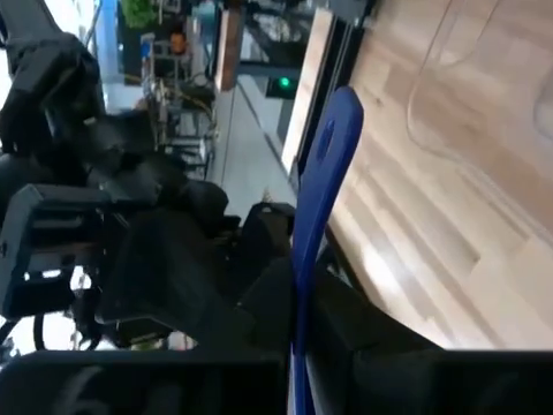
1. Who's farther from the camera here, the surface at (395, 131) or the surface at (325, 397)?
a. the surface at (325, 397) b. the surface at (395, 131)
b. the surface at (395, 131)
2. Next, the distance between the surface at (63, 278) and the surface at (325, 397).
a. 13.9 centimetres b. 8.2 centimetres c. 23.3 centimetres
a. 13.9 centimetres
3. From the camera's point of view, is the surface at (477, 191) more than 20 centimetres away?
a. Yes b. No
a. Yes
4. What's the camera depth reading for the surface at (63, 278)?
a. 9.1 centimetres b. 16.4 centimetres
b. 16.4 centimetres
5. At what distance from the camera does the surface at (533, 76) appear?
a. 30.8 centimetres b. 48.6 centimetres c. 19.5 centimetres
a. 30.8 centimetres
